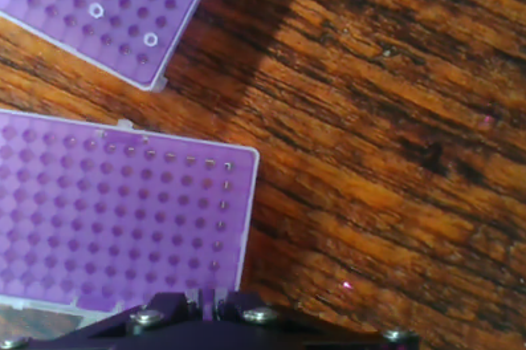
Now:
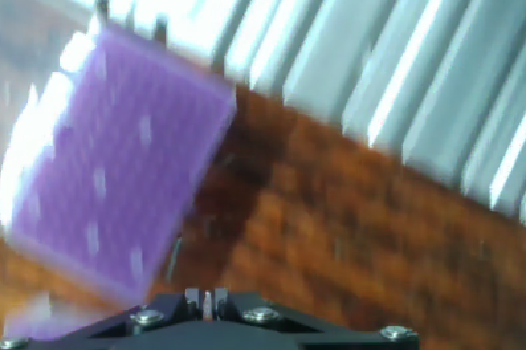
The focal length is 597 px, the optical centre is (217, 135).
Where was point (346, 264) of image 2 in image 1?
[398, 77]
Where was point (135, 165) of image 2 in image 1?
out of view
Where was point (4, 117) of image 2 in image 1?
out of view
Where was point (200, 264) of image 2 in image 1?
[223, 79]
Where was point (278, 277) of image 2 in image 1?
[317, 93]
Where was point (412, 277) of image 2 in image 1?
[478, 92]
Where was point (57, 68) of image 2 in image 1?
out of view
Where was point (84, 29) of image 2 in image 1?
out of view
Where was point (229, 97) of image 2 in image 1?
out of view
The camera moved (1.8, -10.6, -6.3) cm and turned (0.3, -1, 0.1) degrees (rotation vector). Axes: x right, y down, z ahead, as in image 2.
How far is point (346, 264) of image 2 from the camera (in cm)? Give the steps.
Same point in image 1: (398, 77)
Lens distortion: small
With the camera's turn undone = (398, 77) rotated by (-0.3, 1, -0.1) degrees = (409, 80)
Parallax in y = 80 − 264 = -184 px
Pixels from centre = 80 − 135 = -55 px
Depth = (focal length × move down − pixels from centre × move ahead) ÷ parallax = (597 × (-10.6) − (-55) × (-6.3)) ÷ (-184) = (-6328.2 − 346.5) ÷ (-184) = -6674.7 ÷ (-184) = 36.3 cm
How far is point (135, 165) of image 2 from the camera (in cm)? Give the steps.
Same point in image 1: out of view, so can't triangulate
Depth ≈ 32.3 cm
